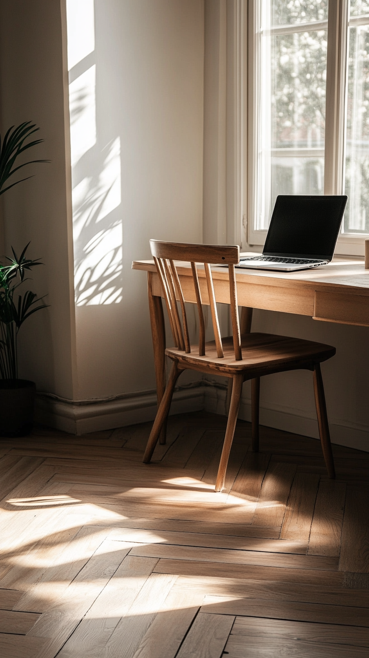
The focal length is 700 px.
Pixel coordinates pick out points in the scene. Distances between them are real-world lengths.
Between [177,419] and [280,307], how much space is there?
1.16 metres

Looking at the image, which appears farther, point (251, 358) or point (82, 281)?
point (82, 281)

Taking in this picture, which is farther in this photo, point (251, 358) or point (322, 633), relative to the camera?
point (251, 358)

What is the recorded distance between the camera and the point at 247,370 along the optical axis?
2.29 meters

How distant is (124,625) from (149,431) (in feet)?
4.97

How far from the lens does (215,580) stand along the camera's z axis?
1766 millimetres

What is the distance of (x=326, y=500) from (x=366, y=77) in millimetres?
1579

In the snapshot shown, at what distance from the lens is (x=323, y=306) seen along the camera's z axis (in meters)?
2.10

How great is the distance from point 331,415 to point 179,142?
4.59ft

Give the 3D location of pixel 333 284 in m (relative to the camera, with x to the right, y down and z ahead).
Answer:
(0.43, -0.13, 2.05)

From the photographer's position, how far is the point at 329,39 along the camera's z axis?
2.74 metres

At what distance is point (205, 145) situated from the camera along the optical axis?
3.28 metres

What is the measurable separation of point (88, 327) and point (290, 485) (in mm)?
1113

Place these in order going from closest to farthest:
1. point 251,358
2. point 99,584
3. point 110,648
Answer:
point 110,648 < point 99,584 < point 251,358

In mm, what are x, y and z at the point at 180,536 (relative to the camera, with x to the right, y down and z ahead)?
(-11, 596, 2020)

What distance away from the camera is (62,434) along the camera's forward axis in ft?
9.95

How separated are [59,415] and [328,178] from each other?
153cm

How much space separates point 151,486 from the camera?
2.40 m

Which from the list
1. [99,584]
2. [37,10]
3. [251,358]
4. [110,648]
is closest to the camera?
[110,648]

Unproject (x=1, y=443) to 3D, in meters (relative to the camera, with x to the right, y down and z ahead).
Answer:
(-0.76, 0.47, 2.91)

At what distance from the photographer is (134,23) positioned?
9.80ft

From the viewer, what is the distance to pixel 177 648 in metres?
1.49

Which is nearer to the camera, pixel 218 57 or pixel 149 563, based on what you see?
pixel 149 563
